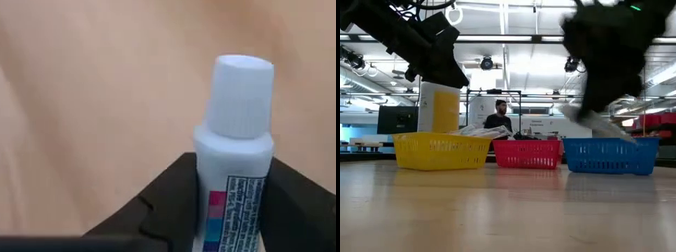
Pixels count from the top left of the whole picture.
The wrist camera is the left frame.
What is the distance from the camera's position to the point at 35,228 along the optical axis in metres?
0.194

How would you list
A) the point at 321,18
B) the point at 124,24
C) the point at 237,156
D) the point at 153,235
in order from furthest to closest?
the point at 124,24
the point at 321,18
the point at 237,156
the point at 153,235

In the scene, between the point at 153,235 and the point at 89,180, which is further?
the point at 89,180

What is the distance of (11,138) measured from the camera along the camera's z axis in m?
0.203

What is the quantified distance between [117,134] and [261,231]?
0.110 m

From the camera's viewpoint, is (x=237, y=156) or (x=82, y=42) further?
(x=82, y=42)

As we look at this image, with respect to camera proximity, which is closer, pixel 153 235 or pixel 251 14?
pixel 153 235

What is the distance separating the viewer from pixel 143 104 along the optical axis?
188mm

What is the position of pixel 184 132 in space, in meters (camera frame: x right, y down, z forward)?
(0.009, 0.003, 0.181)

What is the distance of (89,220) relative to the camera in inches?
7.40

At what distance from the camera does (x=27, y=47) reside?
0.678ft

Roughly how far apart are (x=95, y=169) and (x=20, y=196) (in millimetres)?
44

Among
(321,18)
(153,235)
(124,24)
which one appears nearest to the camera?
(153,235)

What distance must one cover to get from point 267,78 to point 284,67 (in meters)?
0.099

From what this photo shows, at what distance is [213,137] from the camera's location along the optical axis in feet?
0.286

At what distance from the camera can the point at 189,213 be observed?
0.269ft

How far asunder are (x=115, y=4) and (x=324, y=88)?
0.398 ft

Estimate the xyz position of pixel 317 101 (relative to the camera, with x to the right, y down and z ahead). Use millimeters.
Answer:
(74, -12, 168)

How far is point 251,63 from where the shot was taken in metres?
0.084

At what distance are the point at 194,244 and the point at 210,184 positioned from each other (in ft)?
0.056

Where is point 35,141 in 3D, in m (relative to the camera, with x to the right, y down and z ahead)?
(-0.071, 0.008, 0.200)

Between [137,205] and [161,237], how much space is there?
1.3cm

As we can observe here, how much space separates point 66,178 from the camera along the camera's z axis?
19.3 centimetres
